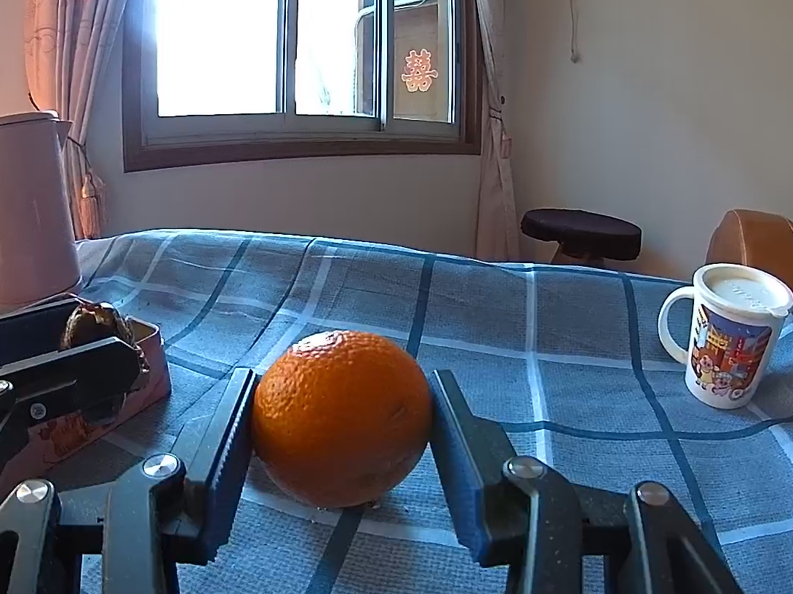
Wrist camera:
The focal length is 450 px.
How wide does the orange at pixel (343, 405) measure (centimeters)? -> Looks like 4.2 centimeters.
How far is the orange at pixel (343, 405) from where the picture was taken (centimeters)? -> It's about 9.3 centimeters away.
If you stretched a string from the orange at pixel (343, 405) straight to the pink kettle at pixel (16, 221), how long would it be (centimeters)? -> Approximately 48.9 centimeters.
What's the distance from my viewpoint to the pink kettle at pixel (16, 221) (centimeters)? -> Its depth is about 40.8 centimeters.
